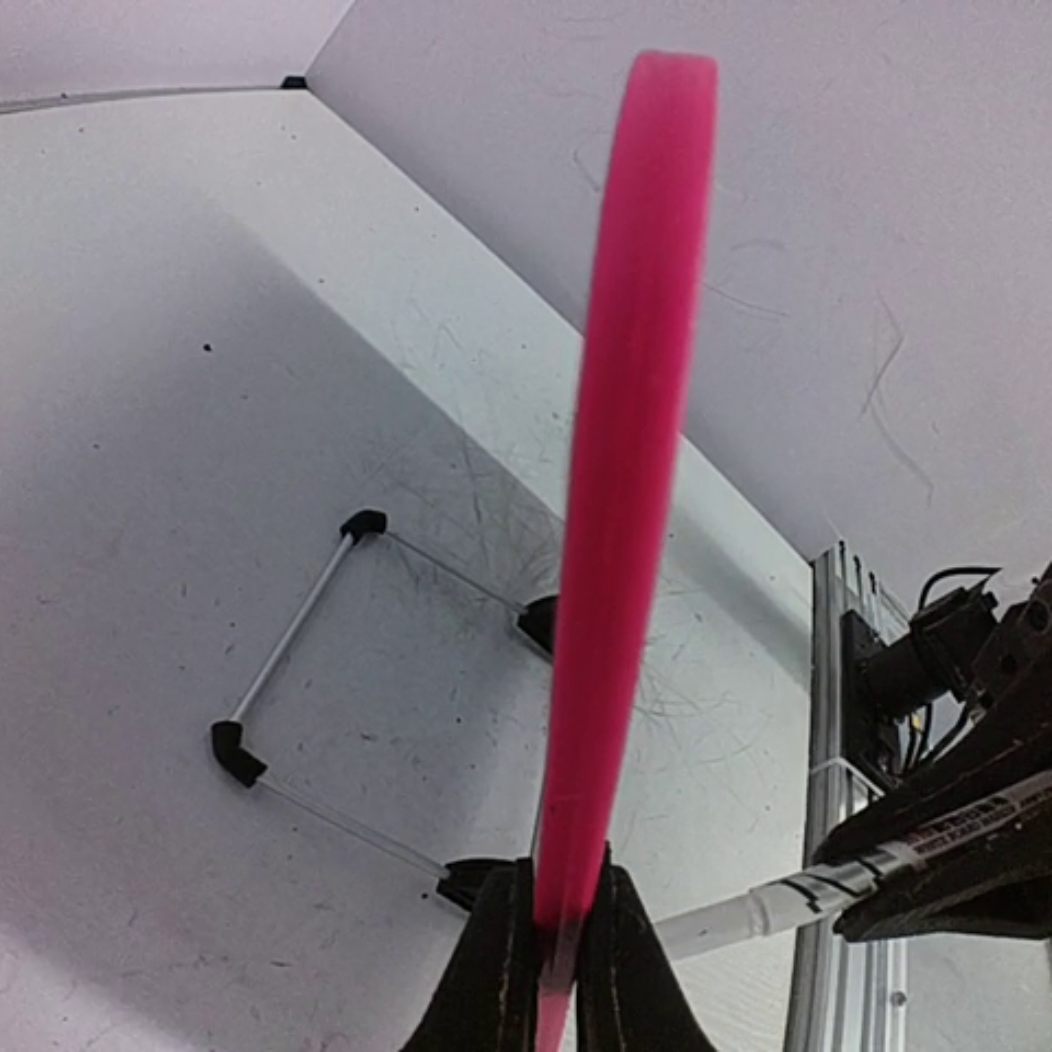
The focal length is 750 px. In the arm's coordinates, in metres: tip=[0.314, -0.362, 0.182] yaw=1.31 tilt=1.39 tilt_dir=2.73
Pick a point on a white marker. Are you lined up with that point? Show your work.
White marker: pixel (809, 897)
Spot straight below the gripper: (215, 1016)
Gap right in the image ≈ 0.055 m
Gap up in the image ≈ 0.008 m
Image right, in the arm's axes = (cos(yaw), sin(yaw)) = (cos(1.31), sin(1.31)) = (0.258, 0.966)
Image up, in the arm's axes = (-sin(yaw), cos(yaw)) = (-0.966, 0.258)
Move = gap right · image right + gap up · image up = 0.055 · (0.258, 0.966) + 0.008 · (-0.966, 0.258) = (0.006, 0.055) m
Target = tip + move = (0.314, -0.362) + (0.006, 0.055) = (0.320, -0.307) m
Length of the move = √(0.006² + 0.055²) = 0.055 m
Lined up (within 0.02 m)? 0.055 ≥ 0.02, so no
